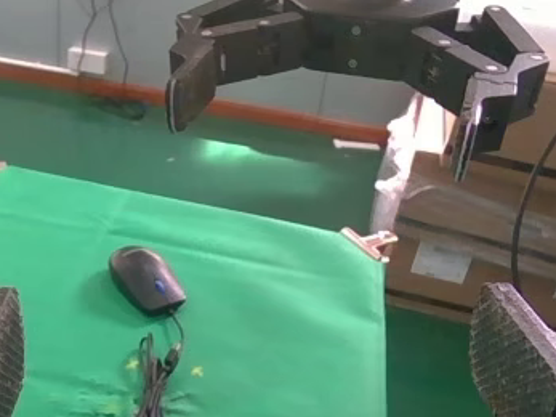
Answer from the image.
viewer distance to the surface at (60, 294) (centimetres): 70
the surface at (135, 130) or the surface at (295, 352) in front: surface at (295, 352)
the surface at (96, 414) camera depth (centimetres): 57
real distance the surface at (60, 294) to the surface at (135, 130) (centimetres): 215
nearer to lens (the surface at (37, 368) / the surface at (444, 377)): surface at (37, 368)
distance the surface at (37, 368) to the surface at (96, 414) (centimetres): 8
